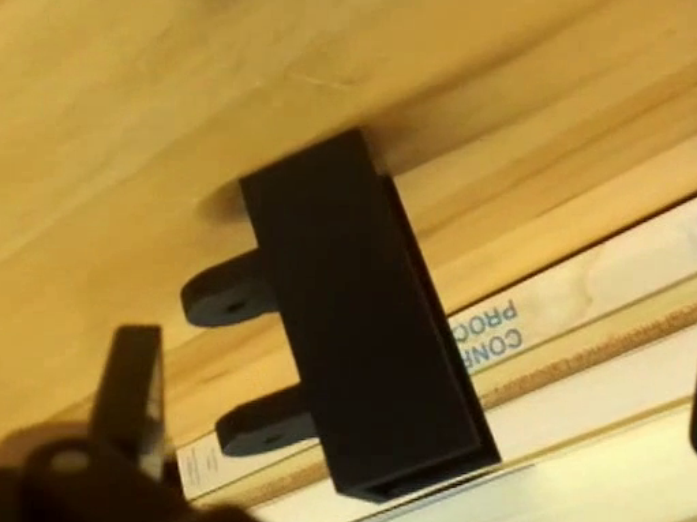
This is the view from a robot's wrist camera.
Seen from the camera, which is farther off, point (22, 305) or point (343, 273)?
Of point (22, 305) and point (343, 273), the more remote from the camera is point (22, 305).
I need the actual distance from point (64, 518) to point (343, 273), not the on-screen one.
The distance from point (64, 518) to point (343, 273) is 12.6 centimetres.
Estimate the extra distance from the camera to point (12, 299) compared with point (64, 518).
The additional distance from the camera to point (12, 299), beyond point (64, 518), is 15.2 centimetres.
From point (514, 459), how far is point (338, 293)?
The distance from point (514, 459) to point (338, 293) is 16.6 centimetres.
I'd like the distance from the camera to point (514, 459).
In camera coordinates, point (514, 459) has a depth of 36.4 centimetres.
How far does point (173, 218) lie from the point of view of this shot?
Measured from the camera, point (173, 218) is 24.5 centimetres away.
